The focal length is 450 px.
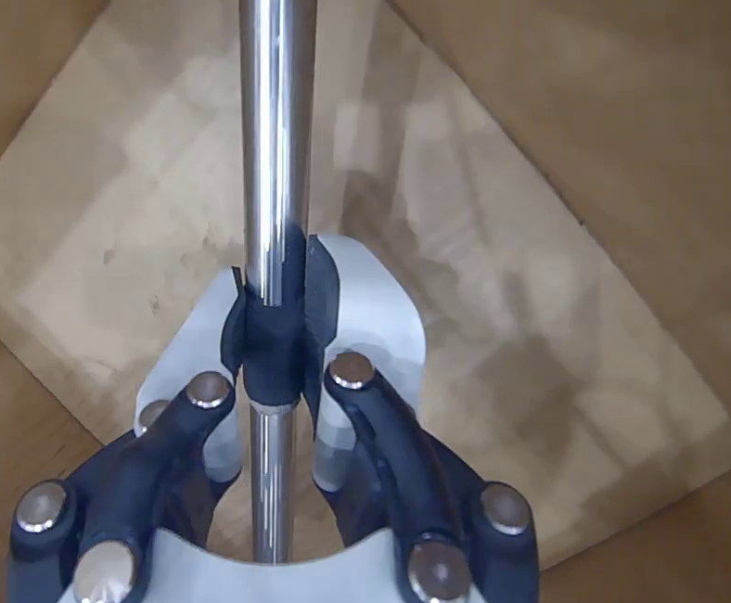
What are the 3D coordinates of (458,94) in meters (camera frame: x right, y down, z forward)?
(0.032, -0.069, 0.153)

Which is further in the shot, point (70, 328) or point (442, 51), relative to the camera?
point (70, 328)

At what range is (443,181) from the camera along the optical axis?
0.532 feet

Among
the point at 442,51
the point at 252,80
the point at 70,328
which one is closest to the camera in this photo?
the point at 252,80

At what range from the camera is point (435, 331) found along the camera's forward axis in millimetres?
181

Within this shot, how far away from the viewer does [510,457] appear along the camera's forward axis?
196mm

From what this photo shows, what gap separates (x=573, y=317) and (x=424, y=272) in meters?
0.056

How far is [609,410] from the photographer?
188 millimetres

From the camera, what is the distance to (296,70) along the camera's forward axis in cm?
9.3

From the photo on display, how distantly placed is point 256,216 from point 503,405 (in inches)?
5.09

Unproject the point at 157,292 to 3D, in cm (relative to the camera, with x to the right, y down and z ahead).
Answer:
(-8.7, 0.0, 17.8)

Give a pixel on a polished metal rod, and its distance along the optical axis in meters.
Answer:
[273, 38], 0.087 meters

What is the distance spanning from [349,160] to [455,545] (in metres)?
0.124

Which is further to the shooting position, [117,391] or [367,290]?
[117,391]

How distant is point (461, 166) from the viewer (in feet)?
0.527

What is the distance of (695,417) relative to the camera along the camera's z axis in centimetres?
18.8

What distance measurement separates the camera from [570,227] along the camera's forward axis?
6.55 inches
